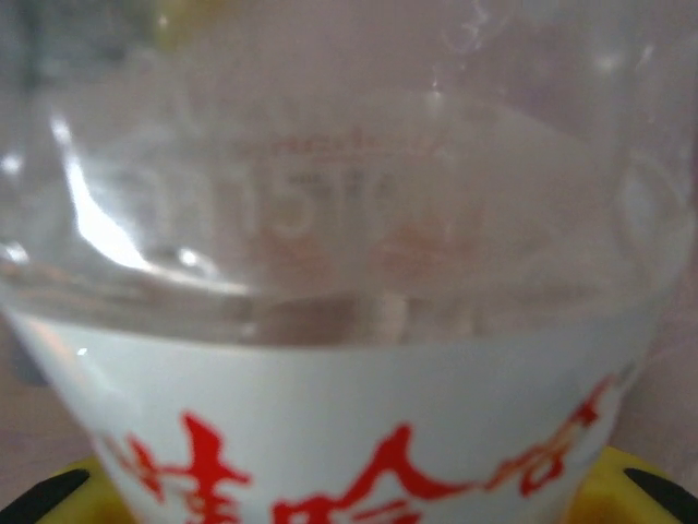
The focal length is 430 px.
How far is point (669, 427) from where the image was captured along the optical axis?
0.300m

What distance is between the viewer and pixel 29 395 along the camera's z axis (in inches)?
13.32

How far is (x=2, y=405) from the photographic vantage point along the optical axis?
330mm

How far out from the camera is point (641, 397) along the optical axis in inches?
12.00
